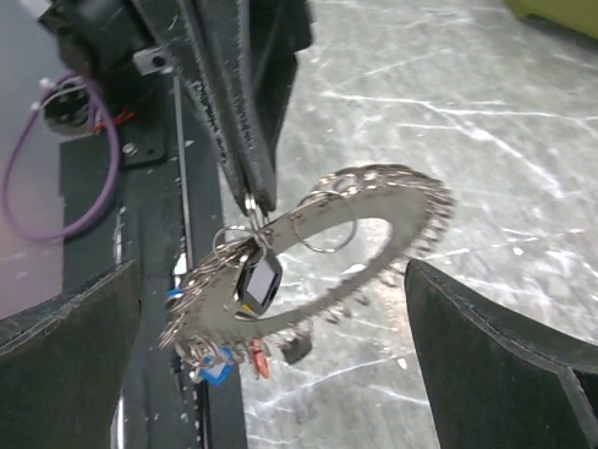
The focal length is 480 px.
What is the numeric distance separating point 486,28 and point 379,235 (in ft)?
0.899

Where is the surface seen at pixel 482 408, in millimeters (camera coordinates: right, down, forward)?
(35, 35, 92)

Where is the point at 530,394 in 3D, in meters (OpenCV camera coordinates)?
(0.035, 0.026, 0.074)

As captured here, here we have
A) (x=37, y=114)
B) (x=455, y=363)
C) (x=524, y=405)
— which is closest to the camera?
(x=524, y=405)

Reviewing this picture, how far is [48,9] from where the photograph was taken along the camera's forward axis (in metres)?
0.377

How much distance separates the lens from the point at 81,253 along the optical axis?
45.1cm

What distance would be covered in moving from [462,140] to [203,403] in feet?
1.113

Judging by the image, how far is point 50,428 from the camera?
0.305ft

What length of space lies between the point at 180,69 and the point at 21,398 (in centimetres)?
10.5

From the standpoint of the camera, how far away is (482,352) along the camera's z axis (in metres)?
0.091

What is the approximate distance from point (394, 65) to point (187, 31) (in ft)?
1.333

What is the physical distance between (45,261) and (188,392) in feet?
0.623

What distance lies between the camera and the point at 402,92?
19.65 inches

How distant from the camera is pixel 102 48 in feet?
1.330

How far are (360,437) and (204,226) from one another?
0.228 m

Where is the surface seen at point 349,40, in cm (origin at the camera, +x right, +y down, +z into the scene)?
(5.6, -20.5, 53.3)

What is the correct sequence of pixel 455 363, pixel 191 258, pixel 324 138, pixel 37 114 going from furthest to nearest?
pixel 37 114
pixel 324 138
pixel 191 258
pixel 455 363

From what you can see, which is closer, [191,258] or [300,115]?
[191,258]

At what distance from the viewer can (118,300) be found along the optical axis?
0.421 feet

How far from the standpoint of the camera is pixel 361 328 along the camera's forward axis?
0.408m

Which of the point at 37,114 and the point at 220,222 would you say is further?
the point at 37,114

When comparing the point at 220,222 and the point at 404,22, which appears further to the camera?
the point at 404,22

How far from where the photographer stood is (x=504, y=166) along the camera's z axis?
456 mm
